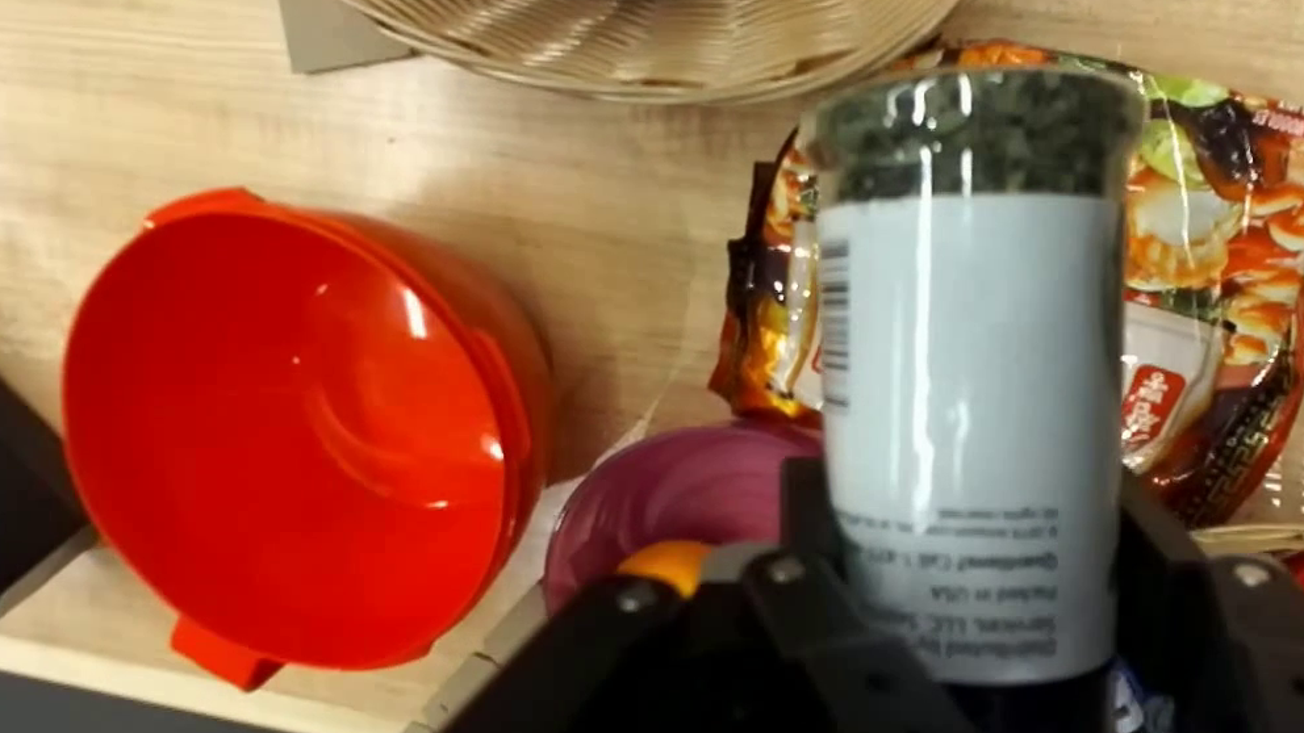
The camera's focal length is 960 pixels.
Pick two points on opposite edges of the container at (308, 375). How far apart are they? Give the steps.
True size: about 13.9 cm
Opposite edges: (72, 332), (509, 551)
Size in pixels = sqrt((509 - 72)^2 + (551 - 332)^2) = 489 px
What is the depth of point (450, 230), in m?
0.33
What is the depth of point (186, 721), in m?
0.43
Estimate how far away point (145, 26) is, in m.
0.33
